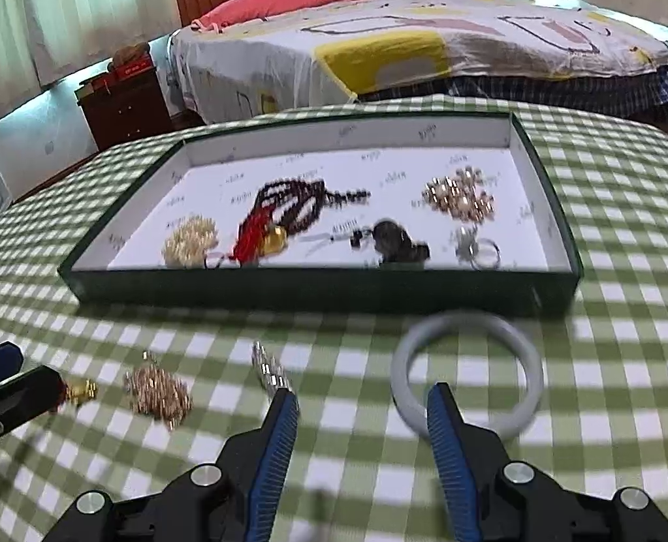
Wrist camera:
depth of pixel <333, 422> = 16.4 centimeters
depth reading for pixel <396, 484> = 13.8 centimeters
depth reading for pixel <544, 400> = 15.1 centimeters
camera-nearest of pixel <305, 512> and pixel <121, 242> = Pixel <305, 512>
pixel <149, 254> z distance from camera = 28.9 centimeters
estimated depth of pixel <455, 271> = 17.1 centimeters
